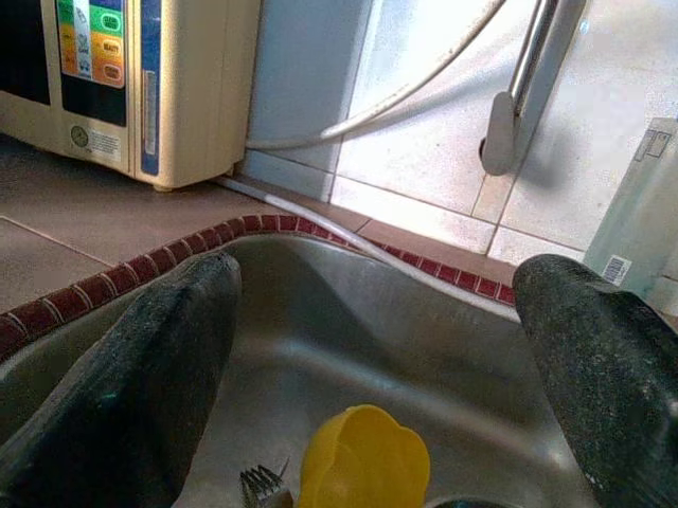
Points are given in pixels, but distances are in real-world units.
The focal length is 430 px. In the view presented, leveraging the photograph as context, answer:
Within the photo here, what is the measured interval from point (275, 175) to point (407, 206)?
0.17 meters

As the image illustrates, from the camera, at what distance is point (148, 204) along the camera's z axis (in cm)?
39.0

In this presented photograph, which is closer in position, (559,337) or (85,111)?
(559,337)

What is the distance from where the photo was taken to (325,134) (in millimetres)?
477

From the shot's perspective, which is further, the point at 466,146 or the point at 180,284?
the point at 466,146

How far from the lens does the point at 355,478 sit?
304mm

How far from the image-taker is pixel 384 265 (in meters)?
0.41

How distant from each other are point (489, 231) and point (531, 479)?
24.3 cm

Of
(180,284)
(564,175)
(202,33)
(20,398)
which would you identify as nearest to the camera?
(180,284)

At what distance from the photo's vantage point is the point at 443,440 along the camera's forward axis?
0.40m

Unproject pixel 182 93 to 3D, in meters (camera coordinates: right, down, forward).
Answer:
(-0.131, -0.132, 0.358)

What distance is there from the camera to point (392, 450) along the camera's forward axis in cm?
33.2

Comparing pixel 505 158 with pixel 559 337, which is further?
pixel 505 158

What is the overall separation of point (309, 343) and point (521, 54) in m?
0.34

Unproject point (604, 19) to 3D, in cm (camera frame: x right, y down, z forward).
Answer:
(23.5, -20.2, 36.8)

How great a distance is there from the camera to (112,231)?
1.094ft

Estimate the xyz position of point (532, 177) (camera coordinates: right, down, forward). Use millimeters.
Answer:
(198, -73, 428)

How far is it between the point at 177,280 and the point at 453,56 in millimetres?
391

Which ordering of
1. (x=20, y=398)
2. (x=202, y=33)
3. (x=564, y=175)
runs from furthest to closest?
(x=564, y=175)
(x=202, y=33)
(x=20, y=398)

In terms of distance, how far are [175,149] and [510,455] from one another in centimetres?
42.0

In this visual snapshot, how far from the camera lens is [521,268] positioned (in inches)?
3.92

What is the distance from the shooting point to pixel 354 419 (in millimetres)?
338

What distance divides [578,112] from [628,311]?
39.9cm
